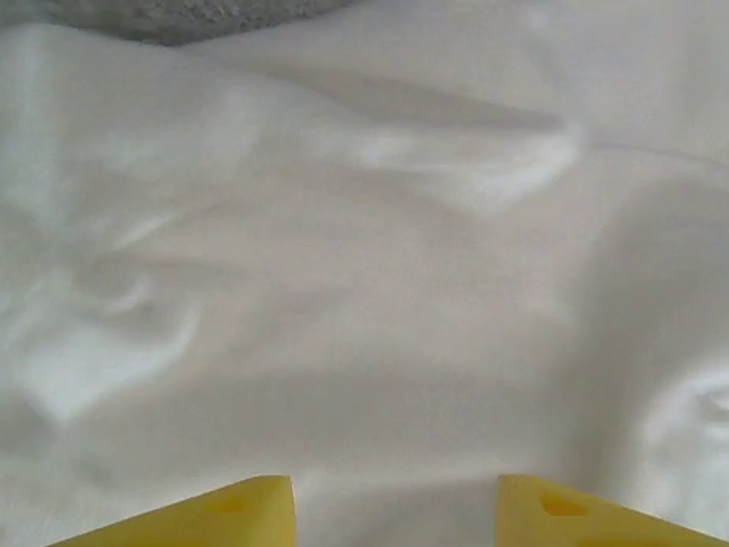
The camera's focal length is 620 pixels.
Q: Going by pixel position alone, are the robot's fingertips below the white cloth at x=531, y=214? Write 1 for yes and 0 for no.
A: 1.
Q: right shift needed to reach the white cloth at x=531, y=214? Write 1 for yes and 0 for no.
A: 1
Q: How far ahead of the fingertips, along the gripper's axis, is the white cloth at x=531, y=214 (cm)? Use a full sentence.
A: Projected onto the approach axis, the distance from the fingertips to the white cloth at x=531, y=214 comes to 8.1 centimetres.
